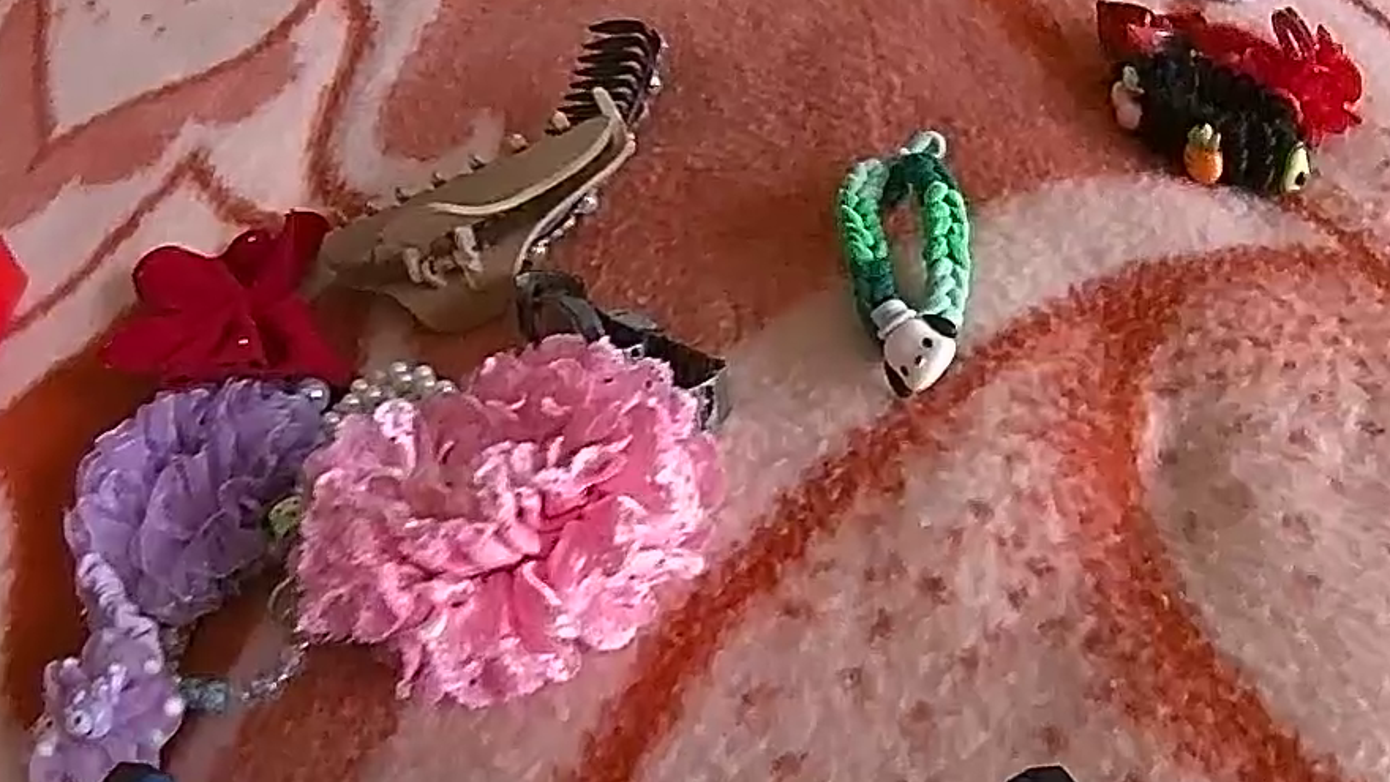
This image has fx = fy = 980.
If you pan a magnifier upward starting at the photo's bottom edge, which of the pink frilly scrunchie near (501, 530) or the red velvet bow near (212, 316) does it pass over first?
the pink frilly scrunchie

If the image were rotated 180 degrees in its own plane, which side of the red velvet bow would the pink frilly scrunchie be on, left or right?
left

If pixel rows were numbered from the bottom of the photo upward, which of the pink frilly scrunchie or the red velvet bow would sit on a lower-numbered row?
the pink frilly scrunchie

If the camera faces along -z, as in OpenGL, which would have the larger z coordinate, the pink frilly scrunchie or the red velvet bow?
the pink frilly scrunchie

Suppose the pink frilly scrunchie and the red velvet bow were shifted, keeping their distances from the camera, so it looked straight through both. Which would be in front, the pink frilly scrunchie or the red velvet bow?
the pink frilly scrunchie

If the red velvet bow were turned to face the pink frilly scrunchie, would it be facing to the right or left in the photo?
right

